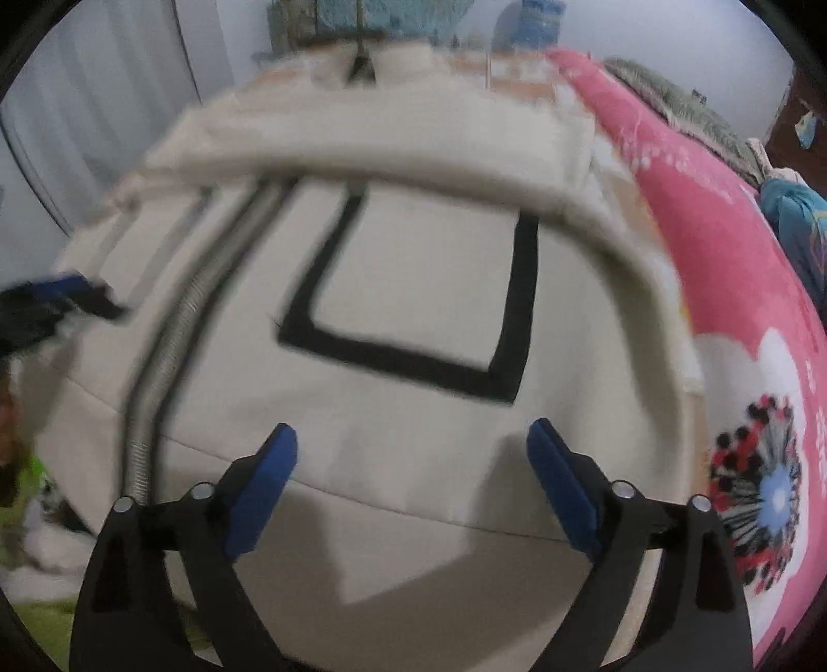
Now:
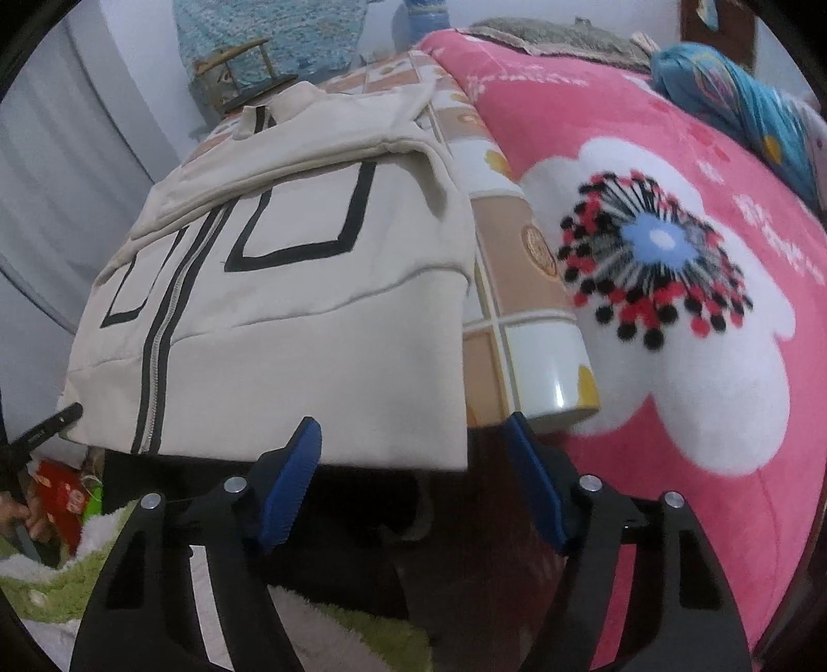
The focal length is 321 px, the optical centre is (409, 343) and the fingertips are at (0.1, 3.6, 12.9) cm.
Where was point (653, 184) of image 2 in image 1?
[791, 421]
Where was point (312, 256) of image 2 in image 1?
[441, 381]
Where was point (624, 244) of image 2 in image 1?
[758, 501]
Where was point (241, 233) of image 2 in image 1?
[309, 264]
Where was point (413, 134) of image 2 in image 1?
[607, 216]
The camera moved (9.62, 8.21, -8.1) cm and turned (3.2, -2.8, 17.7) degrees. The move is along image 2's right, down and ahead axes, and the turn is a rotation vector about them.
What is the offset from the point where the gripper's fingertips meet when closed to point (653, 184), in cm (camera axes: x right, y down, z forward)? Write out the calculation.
In image 1: (791, 421)
Lens distortion: too large to triangulate
Estimated depth ≈ 15.0 cm
Right of the camera ≈ 16.7 cm
Down from the camera ≈ -10.9 cm
From the fingertips = (right, down, depth) − fingertips = (16.7, -10.9, 15.0) − (0.1, 3.6, 12.9) = (16.6, -14.5, 2.1) cm
Would the fingertips close on that exact spot? no
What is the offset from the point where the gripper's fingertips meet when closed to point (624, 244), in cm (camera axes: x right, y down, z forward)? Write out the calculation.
In image 1: (758, 501)
Lens distortion: too large to triangulate
Estimated depth ≈ 14.3 cm
Right of the camera ≈ 12.1 cm
Down from the camera ≈ -5.6 cm
From the fingertips = (right, down, depth) − fingertips = (12.1, -5.6, 14.3) − (0.1, 3.6, 12.9) = (12.0, -9.2, 1.4) cm
Would the fingertips close on that exact spot? no
